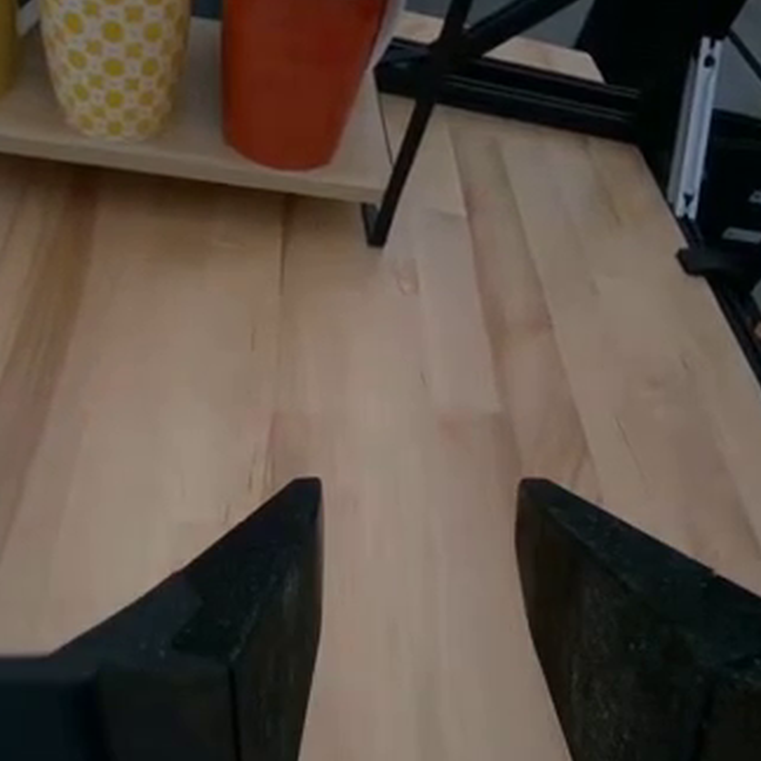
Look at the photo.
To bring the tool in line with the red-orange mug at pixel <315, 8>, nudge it left.
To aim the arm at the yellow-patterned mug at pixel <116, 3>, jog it 5.5 in to the left and 4.3 in up.
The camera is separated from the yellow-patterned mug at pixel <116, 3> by 15.3 in.
